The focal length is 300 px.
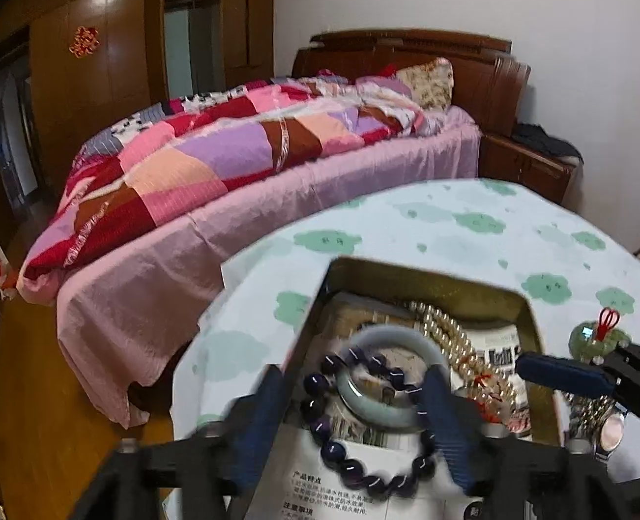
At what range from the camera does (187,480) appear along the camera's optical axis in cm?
5.3

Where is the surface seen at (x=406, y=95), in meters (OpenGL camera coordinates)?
(0.445, 0.917, -1.440)

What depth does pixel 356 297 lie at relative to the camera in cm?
23.3

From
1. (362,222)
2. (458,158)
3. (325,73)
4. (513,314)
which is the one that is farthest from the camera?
(325,73)

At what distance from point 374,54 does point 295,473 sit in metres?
2.389

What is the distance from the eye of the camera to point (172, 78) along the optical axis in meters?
2.913

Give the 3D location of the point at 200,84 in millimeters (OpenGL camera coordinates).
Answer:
(-1481, 2134, -3010)

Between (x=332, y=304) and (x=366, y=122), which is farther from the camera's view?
(x=366, y=122)

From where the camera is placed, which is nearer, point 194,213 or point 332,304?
point 332,304

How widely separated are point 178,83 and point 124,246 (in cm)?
352.1

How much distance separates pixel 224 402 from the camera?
17.0 cm

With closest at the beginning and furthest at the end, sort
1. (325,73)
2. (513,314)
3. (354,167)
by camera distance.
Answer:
(513,314)
(354,167)
(325,73)

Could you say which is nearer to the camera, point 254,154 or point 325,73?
point 254,154

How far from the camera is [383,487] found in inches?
4.72

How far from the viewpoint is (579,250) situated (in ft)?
0.947

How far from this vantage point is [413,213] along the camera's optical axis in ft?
1.142

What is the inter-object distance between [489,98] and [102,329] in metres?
1.969

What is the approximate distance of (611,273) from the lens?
252 millimetres

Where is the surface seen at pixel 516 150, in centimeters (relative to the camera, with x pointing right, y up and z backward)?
(99.3, 60.5, -126.2)

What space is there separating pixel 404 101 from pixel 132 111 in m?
2.534

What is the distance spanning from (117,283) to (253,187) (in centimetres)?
42.6

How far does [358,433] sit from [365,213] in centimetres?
25.1

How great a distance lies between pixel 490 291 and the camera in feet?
0.629
